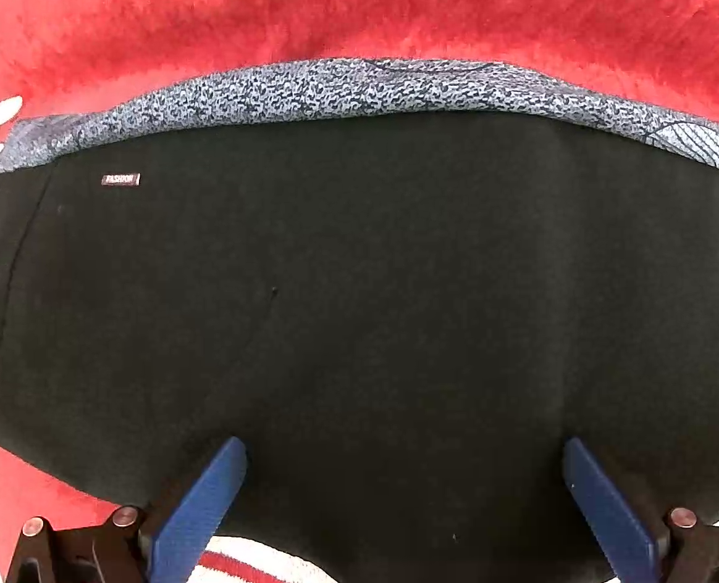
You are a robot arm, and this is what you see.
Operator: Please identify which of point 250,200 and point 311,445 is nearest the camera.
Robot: Pretty sure it's point 311,445.
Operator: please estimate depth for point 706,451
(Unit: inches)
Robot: Depth: 3.3 inches.
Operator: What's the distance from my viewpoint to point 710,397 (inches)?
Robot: Roughly 3.5 inches.
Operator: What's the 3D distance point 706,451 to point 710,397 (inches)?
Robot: Roughly 0.8 inches in a straight line.
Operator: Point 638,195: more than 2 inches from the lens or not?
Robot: yes
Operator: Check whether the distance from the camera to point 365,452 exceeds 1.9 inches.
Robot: yes
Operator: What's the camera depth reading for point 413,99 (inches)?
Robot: It's about 4.7 inches away.
